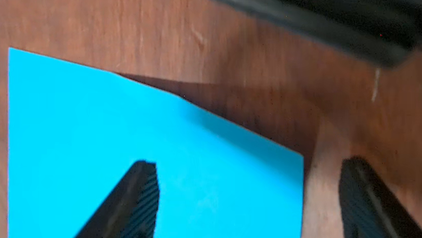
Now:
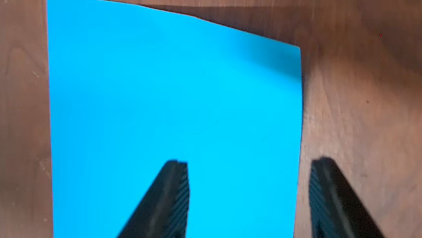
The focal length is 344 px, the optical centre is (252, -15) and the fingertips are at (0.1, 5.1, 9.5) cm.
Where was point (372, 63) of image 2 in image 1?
[312, 134]
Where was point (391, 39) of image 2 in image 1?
[332, 108]
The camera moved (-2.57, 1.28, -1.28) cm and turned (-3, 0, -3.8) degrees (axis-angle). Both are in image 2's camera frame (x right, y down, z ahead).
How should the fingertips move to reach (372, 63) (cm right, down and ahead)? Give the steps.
Same point in image 1: (312, 134)
Lens distortion: small
With the camera's turn undone = (312, 134) rotated by (3, 0, 3.8) degrees = (302, 117)
Shift in x = 302 - 372 = -70 px
Pixels from centre = 302 - 252 = 50 px
Depth = (focal length · move right - pixels from centre · move ahead) / shift = (344 · (-2.57) - 50 · (-1.28)) / (-70) = (-884.08 - (-64)) / (-70) = -820.08 / (-70) = 11.7 cm
Right of the camera ≈ 4.1 cm
Down from the camera ≈ 2.5 cm
Offset = (right, down, depth) - fingertips = (4.1, 2.5, 11.7) - (0.1, 5.1, 9.5) = (4.0, -2.6, 2.2) cm
Would closing now pinch that exact spot? no
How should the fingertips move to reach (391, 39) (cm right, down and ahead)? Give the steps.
Same point in image 1: (332, 108)
Lens distortion: small
With the camera's turn undone = (332, 108) rotated by (3, 0, 3.8) degrees = (323, 93)
Shift in x = 323 - 391 = -68 px
Pixels from centre = 323 - 252 = 71 px
Depth = (focal length · move right - pixels from centre · move ahead) / shift = (344 · (-2.57) - 71 · (-1.28)) / (-68) = (-884.08 - (-90.88)) / (-68) = -793.2 / (-68) = 11.7 cm
Right of the camera = (x - centre x) · depth / focal length = (391 - 252) · 11.7 / 344 = 4.7 cm
Down from the camera = (y - centre y) · depth / focal length = (39 - (-15)) · 11.7 / 344 = 1.8 cm
Offset = (right, down, depth) - fingertips = (4.7, 1.8, 11.7) - (0.1, 5.1, 9.5) = (4.6, -3.3, 2.2) cm
Would closing now pinch that exact spot? no
